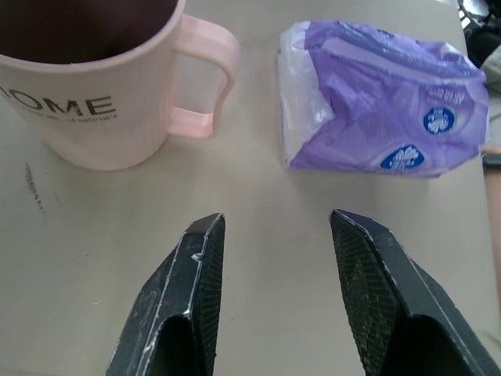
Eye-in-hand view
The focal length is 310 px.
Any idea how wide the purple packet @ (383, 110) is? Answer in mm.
88 millimeters
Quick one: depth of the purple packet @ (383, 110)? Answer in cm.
17.0 centimeters
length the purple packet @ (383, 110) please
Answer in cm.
12.9 centimeters
